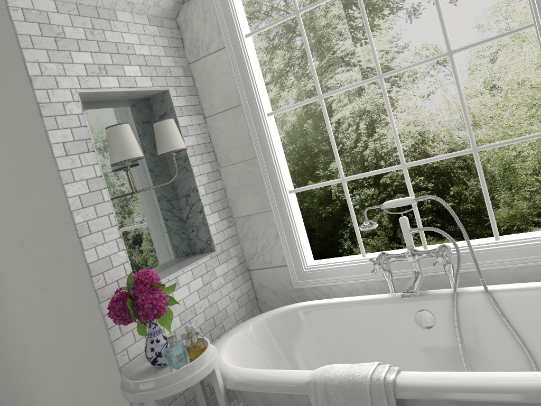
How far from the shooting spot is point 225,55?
3071mm

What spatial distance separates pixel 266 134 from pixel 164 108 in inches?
26.9

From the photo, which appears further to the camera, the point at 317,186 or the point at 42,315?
the point at 317,186

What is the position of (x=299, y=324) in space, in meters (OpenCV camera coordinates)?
(0.17, 0.84, 2.78)

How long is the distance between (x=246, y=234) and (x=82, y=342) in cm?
126

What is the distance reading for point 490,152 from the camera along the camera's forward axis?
706cm

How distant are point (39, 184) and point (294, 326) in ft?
5.26

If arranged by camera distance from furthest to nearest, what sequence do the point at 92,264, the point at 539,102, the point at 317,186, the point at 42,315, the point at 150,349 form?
the point at 539,102, the point at 317,186, the point at 42,315, the point at 92,264, the point at 150,349

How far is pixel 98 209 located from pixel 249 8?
7093 mm

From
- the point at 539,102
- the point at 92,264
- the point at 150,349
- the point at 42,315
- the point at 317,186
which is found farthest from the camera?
the point at 539,102

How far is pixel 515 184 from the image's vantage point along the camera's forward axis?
6.97 metres

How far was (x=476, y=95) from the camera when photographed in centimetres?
701

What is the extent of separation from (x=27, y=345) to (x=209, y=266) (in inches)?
44.2

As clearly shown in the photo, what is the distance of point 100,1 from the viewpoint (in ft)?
8.67

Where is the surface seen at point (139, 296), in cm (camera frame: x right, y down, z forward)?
(-58, 50, 208)

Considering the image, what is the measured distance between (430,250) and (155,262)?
5.26ft

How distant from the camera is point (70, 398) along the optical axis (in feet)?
8.42

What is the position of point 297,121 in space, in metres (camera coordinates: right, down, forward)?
(0.50, -1.12, 8.56)

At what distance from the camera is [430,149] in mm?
7485

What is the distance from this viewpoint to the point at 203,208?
305cm

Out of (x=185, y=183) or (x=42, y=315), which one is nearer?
(x=42, y=315)

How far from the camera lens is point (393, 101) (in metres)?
7.63

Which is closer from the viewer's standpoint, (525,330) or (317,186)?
(525,330)
